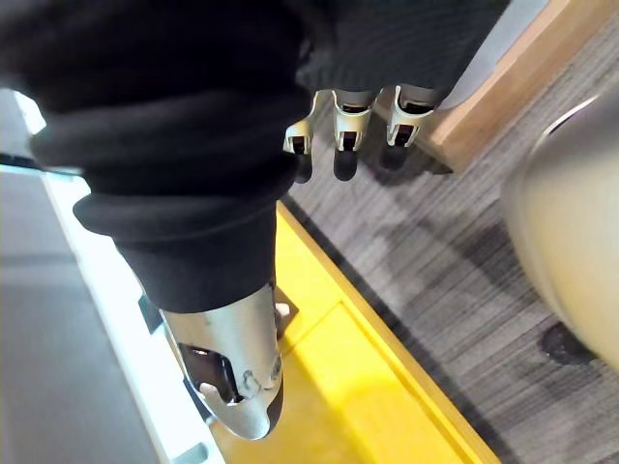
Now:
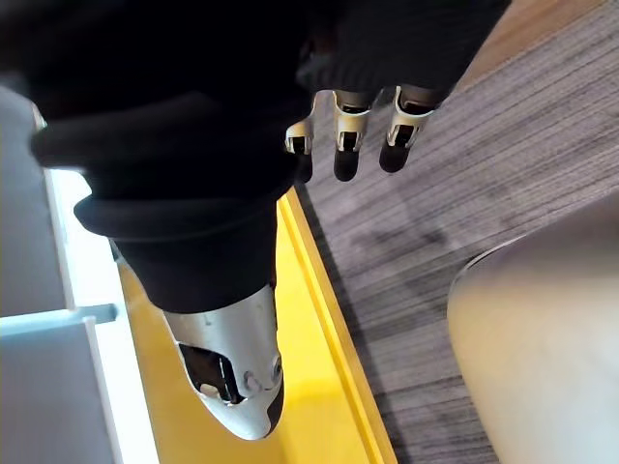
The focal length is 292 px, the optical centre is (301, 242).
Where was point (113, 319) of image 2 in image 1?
[205, 458]
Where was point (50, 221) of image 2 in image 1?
[124, 382]
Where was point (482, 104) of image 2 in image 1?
[520, 149]
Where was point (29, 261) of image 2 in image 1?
[116, 433]
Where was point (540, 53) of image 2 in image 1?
[561, 83]
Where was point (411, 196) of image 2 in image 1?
[483, 259]
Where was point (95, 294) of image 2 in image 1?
[183, 441]
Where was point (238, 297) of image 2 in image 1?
on the gripper
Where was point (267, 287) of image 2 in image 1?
on the gripper
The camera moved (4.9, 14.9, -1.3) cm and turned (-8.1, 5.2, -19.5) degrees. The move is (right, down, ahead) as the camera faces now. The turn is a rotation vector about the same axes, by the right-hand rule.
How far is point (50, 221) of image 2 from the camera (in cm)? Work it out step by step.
Match in image 1: (124, 382)
Lens distortion: small
Without the rotation = (124, 382) rotated by (8.1, -5.2, 19.5) degrees = (63, 271)
Disparity in y = 271 − 221 = 50 px
Pixels from centre = 271 − 242 = 29 px
Depth = (focal length × move down − pixels from centre × move ahead) / disparity = (292 × 14.9 − 29 × (-1.3)) / 50 = (4350.8 − (-37.7)) / 50 = 4388.5 / 50 = 87.8 cm
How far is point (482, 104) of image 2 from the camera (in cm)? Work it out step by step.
Match in image 1: (520, 149)
Lens distortion: small
Without the rotation = (520, 149) rotated by (8.1, -5.2, 19.5) degrees = (513, 184)
Disparity in y = 184 − 104 = 80 px
Pixels from centre = 184 − 242 = -58 px
Depth = (focal length × move down − pixels from centre × move ahead) / disparity = (292 × 14.9 − (-58) × (-1.3)) / 80 = (4350.8 − 75.4) / 80 = 4275.4 / 80 = 53.4 cm
